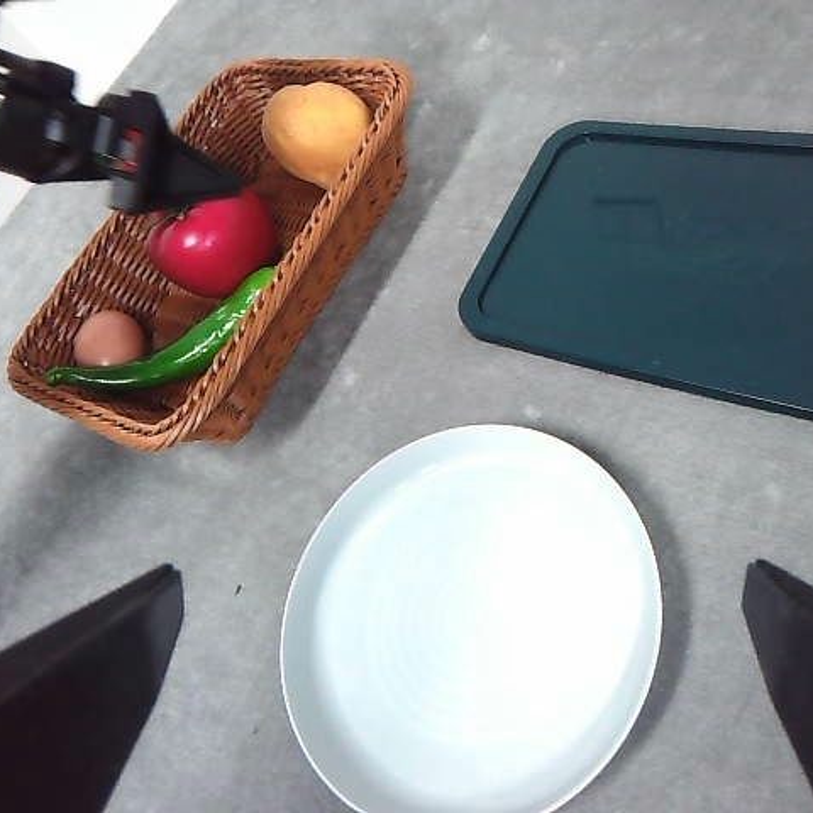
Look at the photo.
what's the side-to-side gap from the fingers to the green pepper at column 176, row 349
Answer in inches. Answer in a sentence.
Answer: Measured left/right from the fingertips, the green pepper at column 176, row 349 sits 6.9 inches left.
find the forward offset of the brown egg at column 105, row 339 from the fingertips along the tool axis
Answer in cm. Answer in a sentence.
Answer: In the gripper's forward direction, the gap from the tips to the brown egg at column 105, row 339 measures 37.8 centimetres.
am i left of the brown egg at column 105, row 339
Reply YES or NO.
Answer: NO
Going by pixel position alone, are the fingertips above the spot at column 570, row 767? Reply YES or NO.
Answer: YES.
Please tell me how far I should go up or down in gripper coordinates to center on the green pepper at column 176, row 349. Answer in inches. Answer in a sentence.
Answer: The up/down move of the end effector in its own frame that lines it up with the green pepper at column 176, row 349 is 2.6 inches down.
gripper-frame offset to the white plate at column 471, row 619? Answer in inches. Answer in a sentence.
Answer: Using the gripper's own axes, the move from the fingertips to the white plate at column 471, row 619 is 0.2 inches right, 5.9 inches down and 7.5 inches forward.
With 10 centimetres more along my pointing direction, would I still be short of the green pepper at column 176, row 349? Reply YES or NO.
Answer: YES
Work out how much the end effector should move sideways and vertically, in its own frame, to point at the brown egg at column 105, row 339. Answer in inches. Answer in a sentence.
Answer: To line the gripper up with the brown egg at column 105, row 339 in its own frame, it should move 9.2 inches left and 2.7 inches down.
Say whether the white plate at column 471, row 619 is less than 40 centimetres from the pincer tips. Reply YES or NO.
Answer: YES
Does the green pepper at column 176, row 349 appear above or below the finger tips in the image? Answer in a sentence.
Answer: The green pepper at column 176, row 349 appears above the finger tips in the image.
